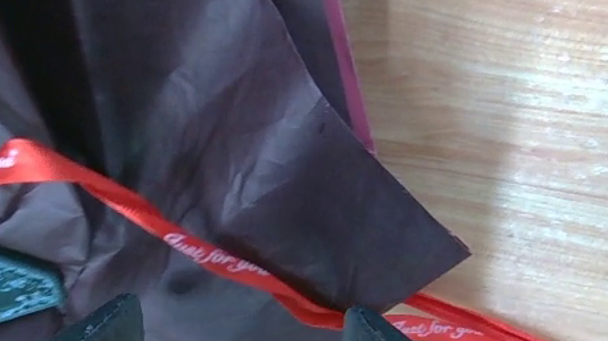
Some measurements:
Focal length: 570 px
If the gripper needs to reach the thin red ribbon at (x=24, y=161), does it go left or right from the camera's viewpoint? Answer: Left
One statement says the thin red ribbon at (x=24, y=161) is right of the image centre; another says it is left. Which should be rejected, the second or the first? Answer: The first
